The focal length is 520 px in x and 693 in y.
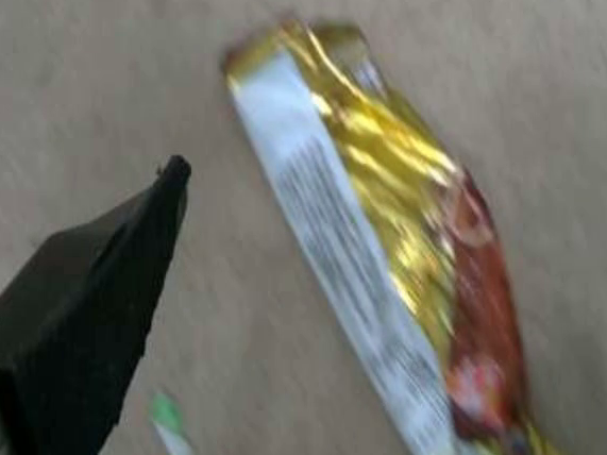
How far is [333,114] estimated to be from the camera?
0.632 ft

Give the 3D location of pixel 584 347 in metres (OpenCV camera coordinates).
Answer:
(0.115, 0.037, 0.200)

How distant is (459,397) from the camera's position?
17.4cm

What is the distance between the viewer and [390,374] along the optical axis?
0.592 feet

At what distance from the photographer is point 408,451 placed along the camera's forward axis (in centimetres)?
19.4

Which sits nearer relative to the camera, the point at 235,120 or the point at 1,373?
the point at 1,373

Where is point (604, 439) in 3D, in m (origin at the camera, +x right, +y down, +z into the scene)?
(0.119, 0.063, 0.192)

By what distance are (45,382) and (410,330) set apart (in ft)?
0.400

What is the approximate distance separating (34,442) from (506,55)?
190 mm

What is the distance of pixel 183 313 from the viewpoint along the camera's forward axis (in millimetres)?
205

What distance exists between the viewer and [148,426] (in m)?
0.196

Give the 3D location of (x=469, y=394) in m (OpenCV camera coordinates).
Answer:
(0.057, 0.043, 0.173)

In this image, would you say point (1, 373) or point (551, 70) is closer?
point (1, 373)

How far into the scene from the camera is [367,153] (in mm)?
188

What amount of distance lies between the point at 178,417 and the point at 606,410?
0.166 meters

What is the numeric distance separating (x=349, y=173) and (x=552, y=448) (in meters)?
0.104

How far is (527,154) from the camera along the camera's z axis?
0.204 m

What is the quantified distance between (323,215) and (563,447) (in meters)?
0.116

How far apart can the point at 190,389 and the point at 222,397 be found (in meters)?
0.012

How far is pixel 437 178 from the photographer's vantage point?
183mm
